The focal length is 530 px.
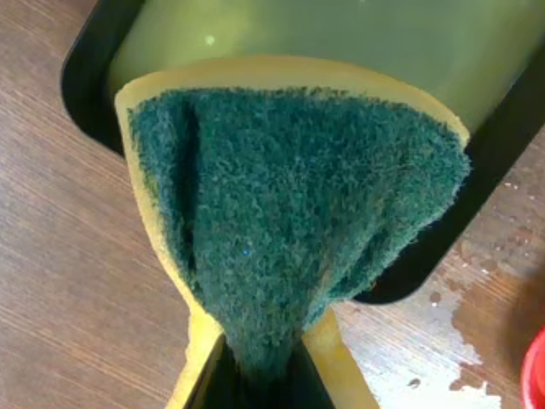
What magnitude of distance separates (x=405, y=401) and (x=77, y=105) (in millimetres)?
239

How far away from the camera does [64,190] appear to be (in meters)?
0.277

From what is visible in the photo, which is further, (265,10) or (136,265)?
(136,265)

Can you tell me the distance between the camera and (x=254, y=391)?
76mm

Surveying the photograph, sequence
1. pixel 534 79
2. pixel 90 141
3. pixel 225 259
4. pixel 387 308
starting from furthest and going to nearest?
pixel 387 308 > pixel 90 141 > pixel 534 79 > pixel 225 259

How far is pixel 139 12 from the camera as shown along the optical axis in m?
0.249

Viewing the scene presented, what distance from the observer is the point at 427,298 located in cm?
29.5

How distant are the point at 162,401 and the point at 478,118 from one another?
23.2 centimetres

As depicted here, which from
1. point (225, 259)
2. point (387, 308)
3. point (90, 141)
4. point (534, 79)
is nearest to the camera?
point (225, 259)

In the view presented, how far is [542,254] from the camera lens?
28.9 cm

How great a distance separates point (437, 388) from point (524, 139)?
156 millimetres

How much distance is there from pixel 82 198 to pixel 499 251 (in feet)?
0.735

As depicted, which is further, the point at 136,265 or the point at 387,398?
the point at 387,398

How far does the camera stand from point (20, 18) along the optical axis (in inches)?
10.00

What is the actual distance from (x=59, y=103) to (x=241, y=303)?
8.75 inches

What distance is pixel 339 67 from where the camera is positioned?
0.259 meters

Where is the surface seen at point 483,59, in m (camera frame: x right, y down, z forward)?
(0.104, -0.071, 0.258)

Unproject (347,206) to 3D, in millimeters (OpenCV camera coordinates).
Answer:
(11, 0, 80)

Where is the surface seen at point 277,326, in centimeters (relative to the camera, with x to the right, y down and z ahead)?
(0.1, 1.8, 8.0)

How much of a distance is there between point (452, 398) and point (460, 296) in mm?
63

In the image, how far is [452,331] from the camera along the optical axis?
30.1 centimetres

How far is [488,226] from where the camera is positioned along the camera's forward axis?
0.285 meters

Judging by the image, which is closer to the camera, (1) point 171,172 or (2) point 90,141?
(1) point 171,172
